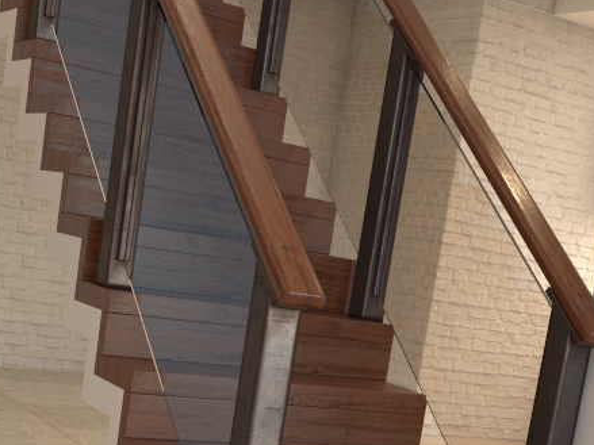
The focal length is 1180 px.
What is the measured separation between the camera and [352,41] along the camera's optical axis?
434cm

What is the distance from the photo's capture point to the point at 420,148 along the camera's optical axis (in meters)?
3.87

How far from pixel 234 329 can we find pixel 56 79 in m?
1.84

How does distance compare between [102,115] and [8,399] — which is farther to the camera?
[8,399]

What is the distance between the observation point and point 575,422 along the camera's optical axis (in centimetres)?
310

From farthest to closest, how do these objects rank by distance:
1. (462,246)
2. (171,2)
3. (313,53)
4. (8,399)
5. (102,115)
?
1. (8,399)
2. (313,53)
3. (102,115)
4. (462,246)
5. (171,2)

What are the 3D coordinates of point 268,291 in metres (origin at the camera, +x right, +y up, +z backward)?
(-0.06, -0.15, -2.64)

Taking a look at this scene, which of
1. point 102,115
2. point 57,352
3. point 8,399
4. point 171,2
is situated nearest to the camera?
point 171,2

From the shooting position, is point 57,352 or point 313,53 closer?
point 313,53

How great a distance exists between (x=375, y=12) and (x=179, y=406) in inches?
69.3

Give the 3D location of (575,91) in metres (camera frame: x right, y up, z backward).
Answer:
(1.86, 0.86, -8.04)

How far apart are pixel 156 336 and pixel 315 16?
1773mm

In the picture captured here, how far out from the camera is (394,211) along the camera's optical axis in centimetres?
394

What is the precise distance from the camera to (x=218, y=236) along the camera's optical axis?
2.99 metres

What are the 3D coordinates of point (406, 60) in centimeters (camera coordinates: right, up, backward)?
(36, 51, -397)

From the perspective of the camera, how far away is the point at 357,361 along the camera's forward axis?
3874 mm

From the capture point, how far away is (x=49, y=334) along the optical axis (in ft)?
26.3

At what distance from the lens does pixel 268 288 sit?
264 centimetres

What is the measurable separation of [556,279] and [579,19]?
508 cm

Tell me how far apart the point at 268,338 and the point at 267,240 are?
0.22 m

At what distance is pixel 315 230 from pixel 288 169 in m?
0.32

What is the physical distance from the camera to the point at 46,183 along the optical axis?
4.08 metres

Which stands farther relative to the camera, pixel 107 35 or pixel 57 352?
pixel 57 352
